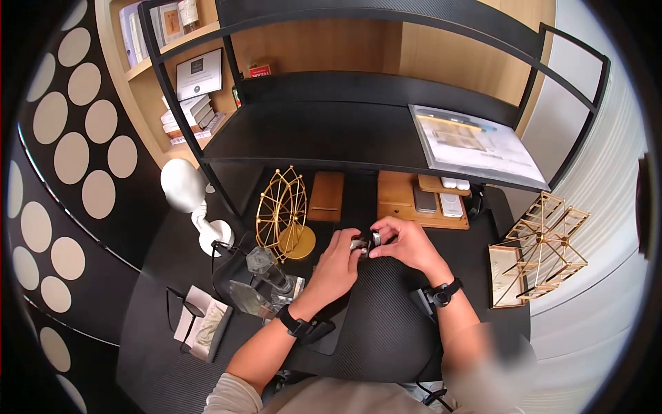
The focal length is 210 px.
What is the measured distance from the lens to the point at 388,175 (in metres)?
0.621

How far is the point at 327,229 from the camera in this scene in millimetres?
543

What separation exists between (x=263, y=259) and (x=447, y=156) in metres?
0.343

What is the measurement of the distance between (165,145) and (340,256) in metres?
0.990

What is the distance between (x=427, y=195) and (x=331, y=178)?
0.289 m

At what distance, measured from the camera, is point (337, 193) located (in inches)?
23.67

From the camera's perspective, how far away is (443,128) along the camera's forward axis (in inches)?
15.13

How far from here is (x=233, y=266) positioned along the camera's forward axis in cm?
44.7

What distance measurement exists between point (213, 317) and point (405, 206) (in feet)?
1.903

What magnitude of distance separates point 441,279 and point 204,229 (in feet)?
1.760

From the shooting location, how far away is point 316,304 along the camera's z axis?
1.045ft

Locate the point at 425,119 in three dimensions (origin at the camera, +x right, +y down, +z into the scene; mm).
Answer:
(206, -189, 399)

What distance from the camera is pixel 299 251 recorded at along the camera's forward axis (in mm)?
498

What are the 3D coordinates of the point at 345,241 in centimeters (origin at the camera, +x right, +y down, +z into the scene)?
(2.5, 6.2, 37.2)

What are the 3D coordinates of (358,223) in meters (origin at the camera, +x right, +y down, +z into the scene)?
(0.070, 0.044, 0.542)

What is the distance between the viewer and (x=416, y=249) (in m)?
0.348

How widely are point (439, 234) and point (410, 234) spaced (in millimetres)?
251

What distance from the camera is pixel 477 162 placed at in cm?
30.5
